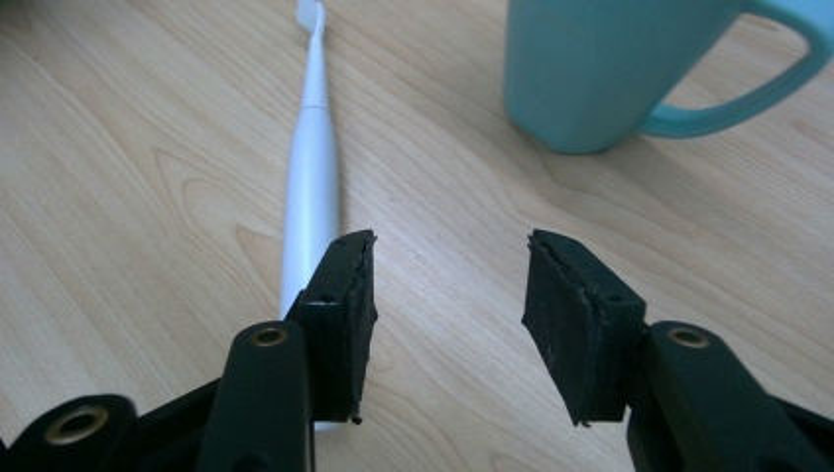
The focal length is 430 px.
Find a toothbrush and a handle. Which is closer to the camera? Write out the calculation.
Toothbrush: at (311, 219), depth ≈ 18.7 cm
Handle: at (752, 103), depth ≈ 15.9 cm
Comparison: 15.9 < 18.7
Closer to the camera: handle
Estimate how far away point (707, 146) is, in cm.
21.6
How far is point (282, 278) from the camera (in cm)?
18.6
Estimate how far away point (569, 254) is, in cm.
8.6
